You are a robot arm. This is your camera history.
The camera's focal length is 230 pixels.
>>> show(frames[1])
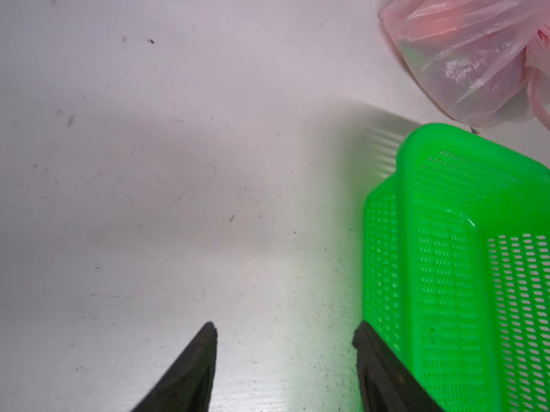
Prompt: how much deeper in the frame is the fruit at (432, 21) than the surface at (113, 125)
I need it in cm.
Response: approx. 8.9 cm

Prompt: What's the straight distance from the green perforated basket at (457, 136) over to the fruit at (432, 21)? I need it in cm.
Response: approx. 20.5 cm

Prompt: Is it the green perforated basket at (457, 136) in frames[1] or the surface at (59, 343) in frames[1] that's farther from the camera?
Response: the green perforated basket at (457, 136) in frames[1]

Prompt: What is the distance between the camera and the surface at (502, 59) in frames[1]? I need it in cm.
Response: approx. 29.4 cm

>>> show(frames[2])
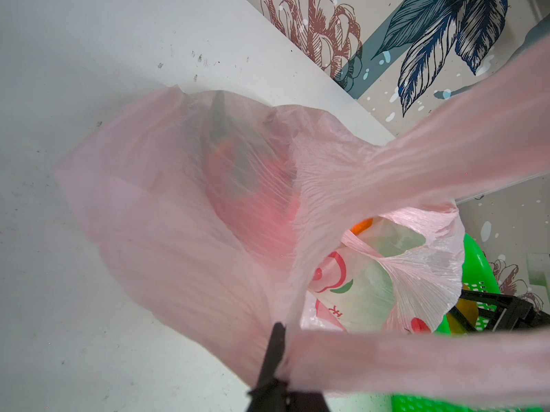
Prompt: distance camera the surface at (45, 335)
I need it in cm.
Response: approx. 15.5 cm

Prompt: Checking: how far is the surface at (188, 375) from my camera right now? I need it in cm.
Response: approx. 19.1 cm

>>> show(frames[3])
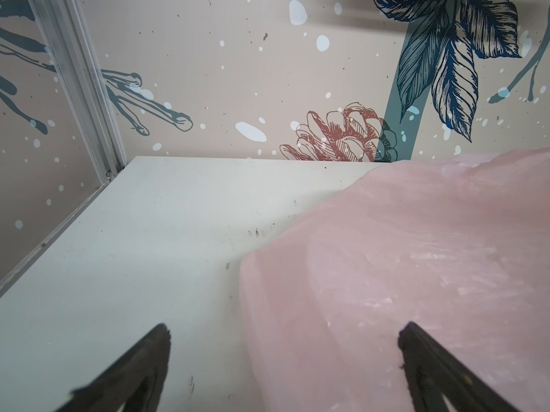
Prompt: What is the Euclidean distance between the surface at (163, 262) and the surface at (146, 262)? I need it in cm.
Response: approx. 1.8 cm

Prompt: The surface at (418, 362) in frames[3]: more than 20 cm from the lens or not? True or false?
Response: false

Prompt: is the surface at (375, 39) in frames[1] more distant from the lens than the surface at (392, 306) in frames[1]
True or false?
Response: true

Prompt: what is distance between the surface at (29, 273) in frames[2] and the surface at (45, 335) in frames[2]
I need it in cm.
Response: approx. 4.0 cm

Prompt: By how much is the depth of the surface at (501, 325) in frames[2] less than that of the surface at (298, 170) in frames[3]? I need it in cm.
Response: 21.2 cm

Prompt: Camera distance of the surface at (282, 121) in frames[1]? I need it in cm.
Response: approx. 27.4 cm

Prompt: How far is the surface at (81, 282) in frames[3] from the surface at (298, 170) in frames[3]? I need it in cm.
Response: approx. 34.9 cm

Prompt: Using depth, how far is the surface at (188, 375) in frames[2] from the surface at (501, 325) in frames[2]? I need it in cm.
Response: approx. 32.0 cm

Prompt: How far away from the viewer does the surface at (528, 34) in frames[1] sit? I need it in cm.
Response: approx. 28.0 cm

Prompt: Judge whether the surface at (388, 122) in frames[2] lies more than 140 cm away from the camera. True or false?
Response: false

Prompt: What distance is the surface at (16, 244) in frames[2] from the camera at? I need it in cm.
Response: approx. 16.1 cm

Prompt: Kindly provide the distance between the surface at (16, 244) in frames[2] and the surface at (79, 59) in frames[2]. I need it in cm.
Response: approx. 16.7 cm

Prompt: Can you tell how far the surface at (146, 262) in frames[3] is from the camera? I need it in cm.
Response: approx. 26.7 cm

